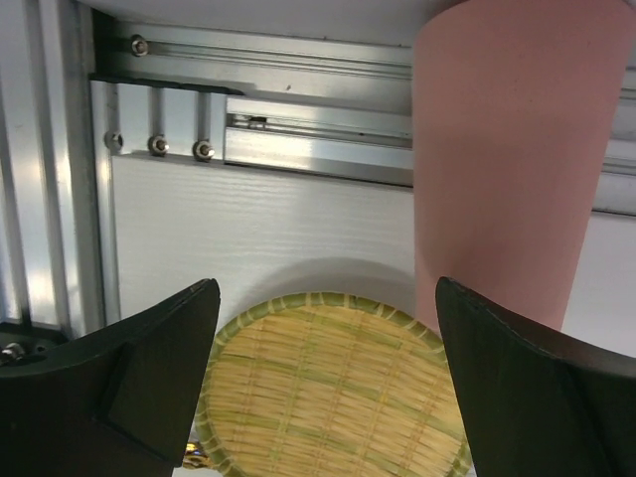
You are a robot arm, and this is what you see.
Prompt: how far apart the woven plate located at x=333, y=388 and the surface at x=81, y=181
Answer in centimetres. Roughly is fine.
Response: 20 cm.

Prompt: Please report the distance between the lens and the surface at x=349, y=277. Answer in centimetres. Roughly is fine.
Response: 23 cm.

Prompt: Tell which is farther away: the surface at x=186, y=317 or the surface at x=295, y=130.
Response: The surface at x=295, y=130.

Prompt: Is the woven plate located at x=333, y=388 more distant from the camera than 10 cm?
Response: Yes.

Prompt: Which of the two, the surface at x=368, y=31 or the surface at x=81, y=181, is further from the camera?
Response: The surface at x=81, y=181.

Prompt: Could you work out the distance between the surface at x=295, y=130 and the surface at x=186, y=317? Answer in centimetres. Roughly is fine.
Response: 14 cm.

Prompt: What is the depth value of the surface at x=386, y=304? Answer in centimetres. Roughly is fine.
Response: 21 cm.

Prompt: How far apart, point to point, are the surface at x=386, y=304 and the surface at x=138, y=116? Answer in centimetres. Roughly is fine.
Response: 19 cm.

